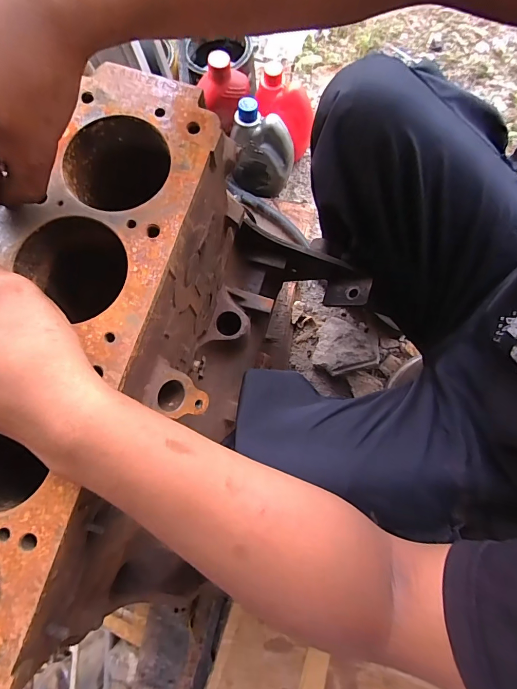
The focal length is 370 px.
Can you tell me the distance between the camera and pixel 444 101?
14.69 inches

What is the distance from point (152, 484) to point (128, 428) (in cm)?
3.3

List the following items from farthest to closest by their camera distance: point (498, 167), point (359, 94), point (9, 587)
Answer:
point (498, 167) > point (359, 94) > point (9, 587)

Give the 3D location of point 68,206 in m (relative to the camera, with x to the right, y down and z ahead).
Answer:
(-0.137, -0.099, 0.264)

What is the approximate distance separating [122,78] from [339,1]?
166mm

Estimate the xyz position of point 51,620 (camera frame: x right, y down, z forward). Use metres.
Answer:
(-0.136, 0.181, 0.240)

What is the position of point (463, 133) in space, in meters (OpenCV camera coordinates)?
(0.212, -0.219, 0.381)

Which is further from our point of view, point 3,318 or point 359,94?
point 359,94

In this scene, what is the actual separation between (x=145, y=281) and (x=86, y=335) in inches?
2.09

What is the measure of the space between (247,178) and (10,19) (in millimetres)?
651

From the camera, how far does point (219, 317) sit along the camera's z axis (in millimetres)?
471

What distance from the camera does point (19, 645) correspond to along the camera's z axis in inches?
8.24

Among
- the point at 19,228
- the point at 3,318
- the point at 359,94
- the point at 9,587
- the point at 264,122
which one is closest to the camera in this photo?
the point at 3,318

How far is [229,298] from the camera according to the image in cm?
49.5

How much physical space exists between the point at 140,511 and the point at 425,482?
0.24m

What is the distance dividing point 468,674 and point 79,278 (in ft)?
1.32

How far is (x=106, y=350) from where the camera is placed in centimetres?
24.5

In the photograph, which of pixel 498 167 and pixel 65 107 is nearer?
pixel 65 107

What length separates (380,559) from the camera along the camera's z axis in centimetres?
23.4

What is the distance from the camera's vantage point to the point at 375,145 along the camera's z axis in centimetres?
36.9

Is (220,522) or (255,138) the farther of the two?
(255,138)

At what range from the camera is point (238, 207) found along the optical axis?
1.274 ft

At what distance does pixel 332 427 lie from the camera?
33.8 centimetres
